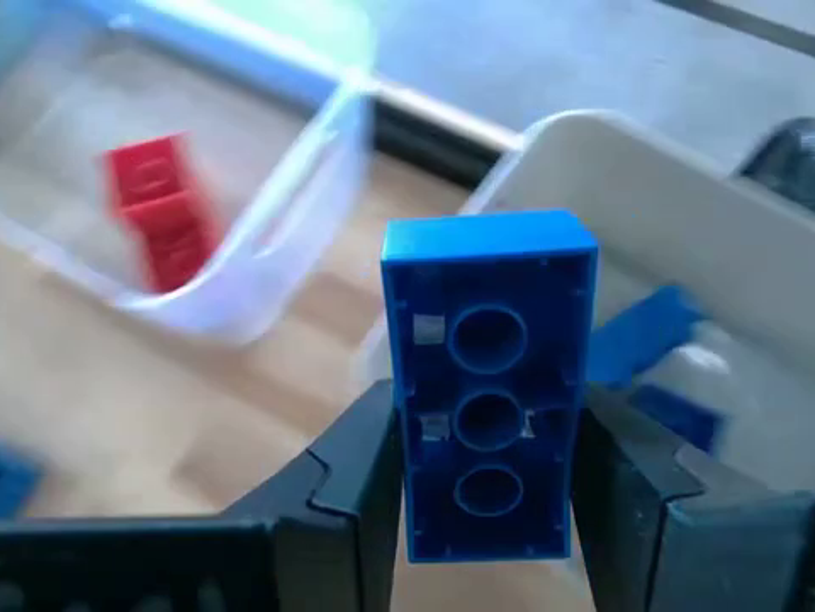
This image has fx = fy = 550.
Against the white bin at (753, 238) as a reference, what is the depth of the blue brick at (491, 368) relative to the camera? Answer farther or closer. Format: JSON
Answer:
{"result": "closer"}
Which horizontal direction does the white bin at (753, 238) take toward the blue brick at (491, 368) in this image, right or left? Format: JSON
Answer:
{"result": "left"}
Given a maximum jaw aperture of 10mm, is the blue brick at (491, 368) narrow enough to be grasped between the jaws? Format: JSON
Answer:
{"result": false}
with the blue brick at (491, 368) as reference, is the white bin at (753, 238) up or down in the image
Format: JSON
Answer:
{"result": "up"}
